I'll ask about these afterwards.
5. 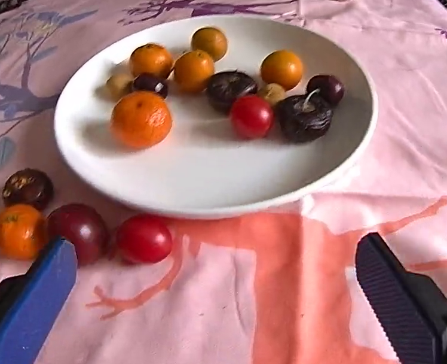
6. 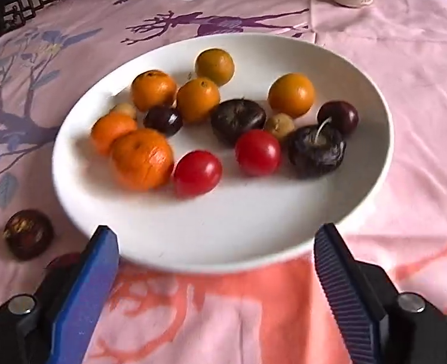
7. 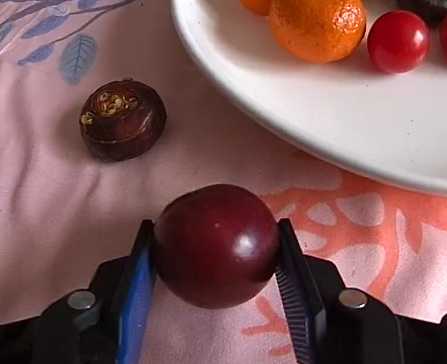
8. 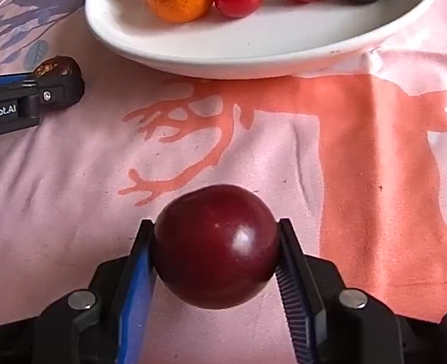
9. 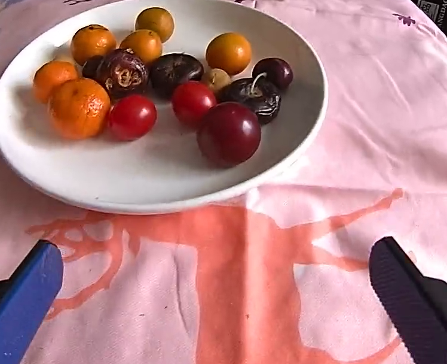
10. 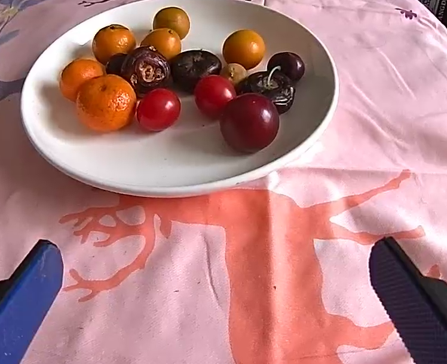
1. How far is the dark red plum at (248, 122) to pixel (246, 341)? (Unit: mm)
~134 mm
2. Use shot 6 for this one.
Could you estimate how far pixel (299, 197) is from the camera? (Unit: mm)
About 242 mm.
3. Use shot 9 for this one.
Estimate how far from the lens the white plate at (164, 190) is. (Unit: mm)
225 mm.
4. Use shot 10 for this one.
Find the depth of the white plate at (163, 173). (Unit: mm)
It's 245 mm away.
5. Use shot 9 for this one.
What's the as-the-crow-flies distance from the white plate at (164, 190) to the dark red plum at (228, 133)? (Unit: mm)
My estimate is 52 mm.
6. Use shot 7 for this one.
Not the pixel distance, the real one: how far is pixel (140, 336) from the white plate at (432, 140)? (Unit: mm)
Somewhere around 135 mm.
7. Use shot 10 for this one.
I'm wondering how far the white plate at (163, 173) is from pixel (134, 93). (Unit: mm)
Estimated: 66 mm.
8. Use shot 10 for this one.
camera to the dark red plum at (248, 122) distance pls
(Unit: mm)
Approximately 236 mm.
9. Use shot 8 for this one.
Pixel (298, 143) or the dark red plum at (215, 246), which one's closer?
That's the dark red plum at (215, 246).
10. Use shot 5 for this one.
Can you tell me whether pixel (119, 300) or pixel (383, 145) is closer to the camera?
It's pixel (119, 300).
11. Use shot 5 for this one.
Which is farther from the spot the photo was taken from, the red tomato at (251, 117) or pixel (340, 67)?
Pixel (340, 67) lies farther out.
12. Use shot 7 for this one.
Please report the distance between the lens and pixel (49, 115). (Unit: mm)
I'd say 181 mm.
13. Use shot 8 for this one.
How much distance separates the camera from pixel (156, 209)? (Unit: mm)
169 mm or so.
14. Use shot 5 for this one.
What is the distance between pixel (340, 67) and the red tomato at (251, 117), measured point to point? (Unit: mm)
Just about 105 mm.
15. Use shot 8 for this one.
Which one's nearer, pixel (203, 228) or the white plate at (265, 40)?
Pixel (203, 228) is closest.
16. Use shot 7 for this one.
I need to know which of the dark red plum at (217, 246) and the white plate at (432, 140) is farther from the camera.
The white plate is further away.
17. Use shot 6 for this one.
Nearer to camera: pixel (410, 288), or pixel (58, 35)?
Pixel (410, 288) is closest.
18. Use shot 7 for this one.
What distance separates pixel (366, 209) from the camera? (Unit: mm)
The camera is 138 mm from pixel (366, 209).
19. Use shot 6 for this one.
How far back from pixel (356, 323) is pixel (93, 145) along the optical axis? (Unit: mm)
About 208 mm.
